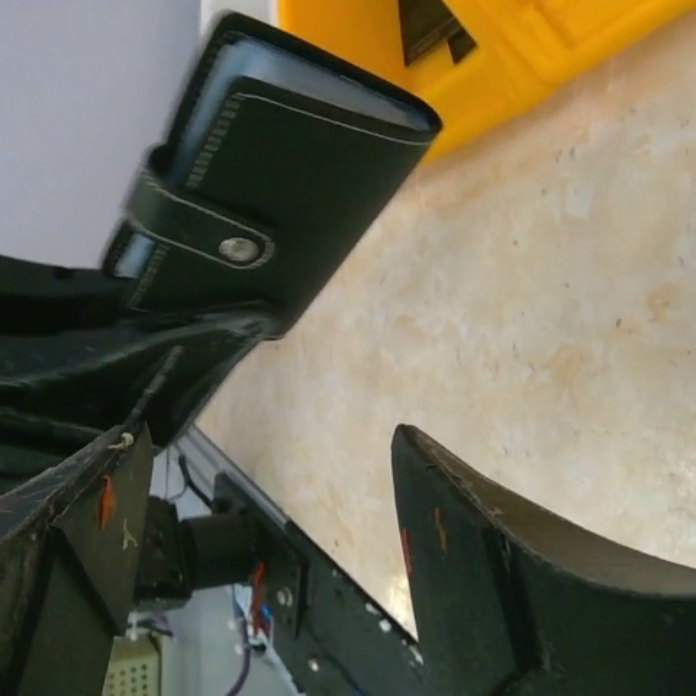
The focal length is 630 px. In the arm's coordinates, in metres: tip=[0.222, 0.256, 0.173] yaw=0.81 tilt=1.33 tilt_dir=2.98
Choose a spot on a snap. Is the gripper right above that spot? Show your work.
Snap: pixel (241, 250)
Going straight down, the gripper lands at: (690, 426)
Error right in the picture ≈ -0.050 m
Error up in the picture ≈ 0.056 m
Picture right, in the arm's axes = (cos(yaw), sin(yaw)) = (cos(0.81), sin(0.81)) = (0.689, 0.724)
Picture up, in the arm's axes = (-sin(yaw), cos(yaw)) = (-0.724, 0.689)
Move = error right * picture right + error up * picture up = -0.050 * (0.689, 0.724) + 0.056 * (-0.724, 0.689) = (-0.075, 0.002) m
New position = tip + move = (0.222, 0.256) + (-0.075, 0.002) = (0.147, 0.258) m
Length of the move = sqrt((-0.075)^2 + 0.002^2) = 0.075 m
Lined up (within 0.02 m)? 0.075 >= 0.02, so no
